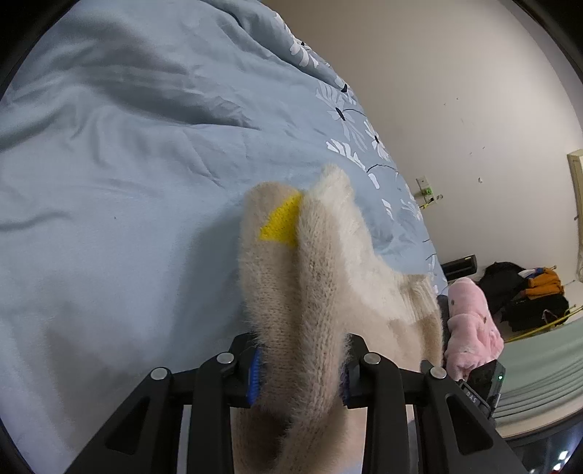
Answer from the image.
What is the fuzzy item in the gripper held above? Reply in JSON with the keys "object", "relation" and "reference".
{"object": "fuzzy beige item", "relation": "above", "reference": "blue bedspread"}

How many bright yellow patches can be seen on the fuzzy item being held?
one

Does the camera see the fuzzy beige sweater seen at (313, 277) from a shorter distance than the spot at pixel (208, 239)?
yes

what is distance of the spot at pixel (143, 257) to the camera
In centimeters, please. Round it. Number only.
15

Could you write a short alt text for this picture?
A black gripper holds a fuzzy beige and cream piece of fabric over a blue bedspread with white flowers.

